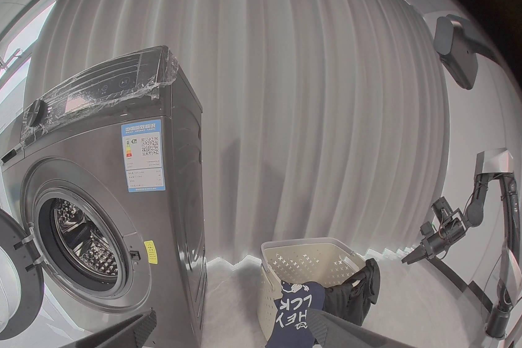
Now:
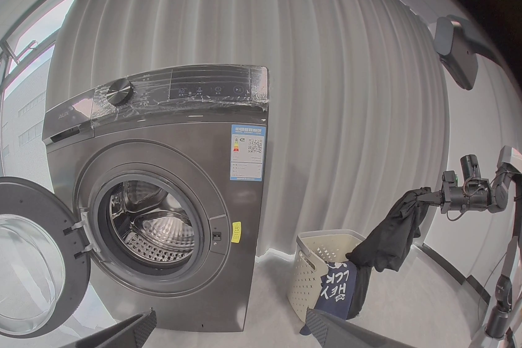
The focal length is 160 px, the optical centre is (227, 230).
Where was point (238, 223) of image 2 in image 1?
[150, 242]
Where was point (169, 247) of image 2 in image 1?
hidden
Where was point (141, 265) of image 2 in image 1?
[88, 279]
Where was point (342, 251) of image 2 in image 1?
[323, 263]
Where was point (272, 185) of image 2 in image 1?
[244, 186]
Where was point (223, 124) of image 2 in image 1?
[112, 127]
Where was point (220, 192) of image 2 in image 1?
[123, 207]
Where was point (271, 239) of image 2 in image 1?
[248, 245]
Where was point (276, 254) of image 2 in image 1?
[254, 261]
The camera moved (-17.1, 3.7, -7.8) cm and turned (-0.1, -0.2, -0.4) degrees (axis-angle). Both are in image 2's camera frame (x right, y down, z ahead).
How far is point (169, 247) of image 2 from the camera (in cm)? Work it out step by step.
Same point in image 1: hidden, so can't triangulate
Estimated depth ≈ 66.1 cm
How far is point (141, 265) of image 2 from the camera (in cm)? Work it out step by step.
Same point in image 1: (88, 279)
Lens distortion: too large to triangulate
Estimated depth ≈ 49.0 cm
